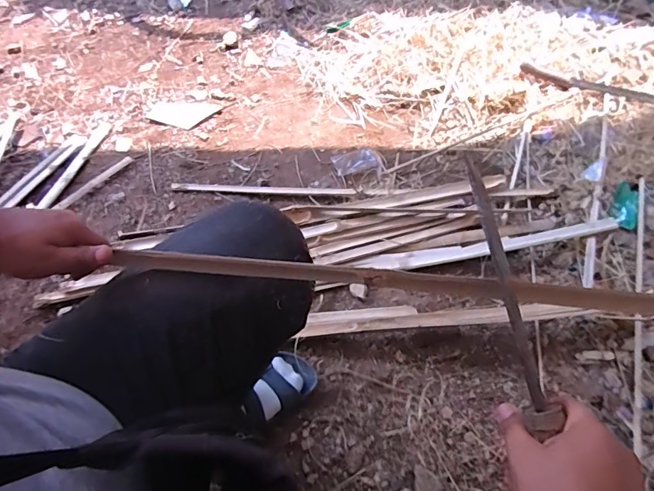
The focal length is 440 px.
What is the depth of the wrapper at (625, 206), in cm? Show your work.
Endpoints: (625, 182), (623, 229)
True size ≈ 10.4 cm
Size in pixels = √((625 − 623)² + (229 − 182)²) = 47 px
Depth = focal length × true size / size in pixels = 440 × 10.4 / 47 = 97.4 cm
